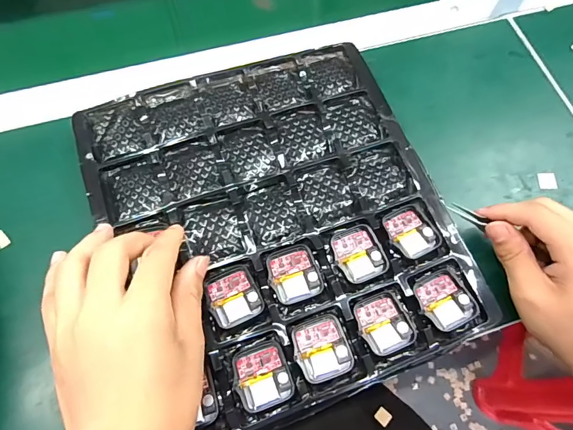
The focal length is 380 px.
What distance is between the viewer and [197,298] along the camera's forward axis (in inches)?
9.70

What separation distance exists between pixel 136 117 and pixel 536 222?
32.9cm

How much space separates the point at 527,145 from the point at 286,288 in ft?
0.936

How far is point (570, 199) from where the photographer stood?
34.8cm

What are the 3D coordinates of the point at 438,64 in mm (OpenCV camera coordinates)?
(167, -165, 419)

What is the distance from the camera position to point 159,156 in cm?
32.7

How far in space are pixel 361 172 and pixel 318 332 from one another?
0.460 feet

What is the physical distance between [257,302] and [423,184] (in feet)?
0.539

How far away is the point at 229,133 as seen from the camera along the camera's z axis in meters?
0.335

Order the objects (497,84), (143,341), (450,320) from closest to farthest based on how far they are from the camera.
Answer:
(143,341), (450,320), (497,84)

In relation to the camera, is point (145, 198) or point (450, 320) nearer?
point (450, 320)

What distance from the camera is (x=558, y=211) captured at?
0.897 feet

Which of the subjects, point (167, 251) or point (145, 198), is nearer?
point (167, 251)

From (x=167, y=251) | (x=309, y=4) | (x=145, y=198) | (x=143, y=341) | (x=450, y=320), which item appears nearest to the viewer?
(x=143, y=341)

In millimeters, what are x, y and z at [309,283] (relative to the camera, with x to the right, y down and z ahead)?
(18, 52, 286)

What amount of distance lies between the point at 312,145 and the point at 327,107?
0.140 feet

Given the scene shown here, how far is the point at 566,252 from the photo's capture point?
257 millimetres

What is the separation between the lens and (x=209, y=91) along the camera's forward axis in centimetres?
35.0

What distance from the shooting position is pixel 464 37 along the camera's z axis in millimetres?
421

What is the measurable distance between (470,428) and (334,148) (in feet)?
2.979

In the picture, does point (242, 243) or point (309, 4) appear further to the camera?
point (309, 4)

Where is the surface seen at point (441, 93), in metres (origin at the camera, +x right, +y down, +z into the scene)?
(0.168, -0.132, 0.411)

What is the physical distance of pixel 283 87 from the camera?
35.3 centimetres
